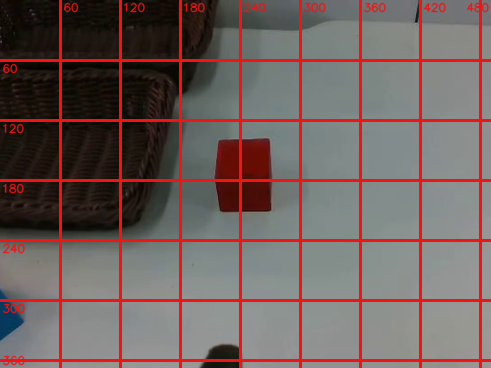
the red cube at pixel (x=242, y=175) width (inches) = 2.0
